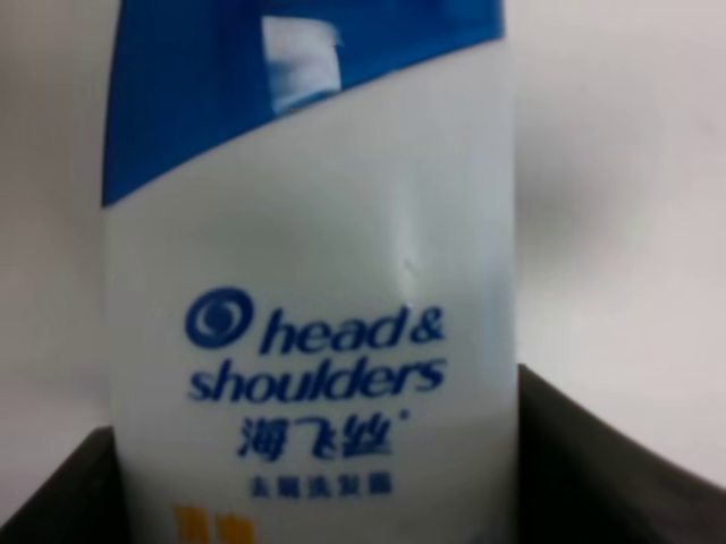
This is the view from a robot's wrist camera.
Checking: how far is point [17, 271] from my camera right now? 150 mm
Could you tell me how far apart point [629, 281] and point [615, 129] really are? 30 mm
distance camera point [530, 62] 130 mm
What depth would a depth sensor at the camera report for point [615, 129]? 132 mm
